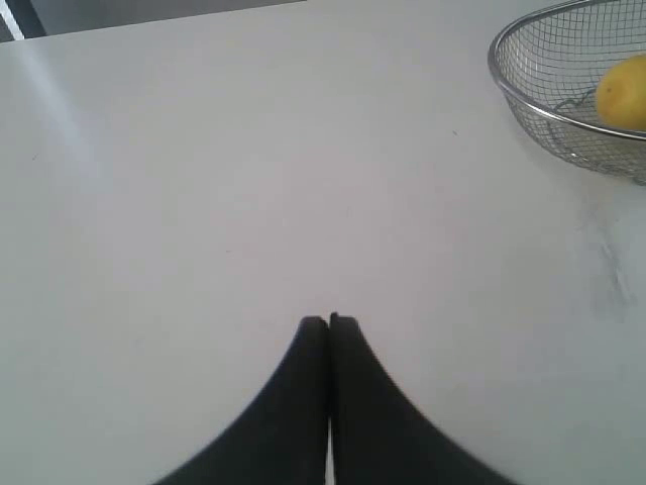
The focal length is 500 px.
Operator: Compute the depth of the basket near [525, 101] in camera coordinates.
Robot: 13.7 inches
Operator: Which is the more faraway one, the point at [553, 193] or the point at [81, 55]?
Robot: the point at [81, 55]
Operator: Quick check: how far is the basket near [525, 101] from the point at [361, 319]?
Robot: 7.7 inches
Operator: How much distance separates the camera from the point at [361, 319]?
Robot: 10.8 inches
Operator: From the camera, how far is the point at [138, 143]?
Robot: 17.2 inches
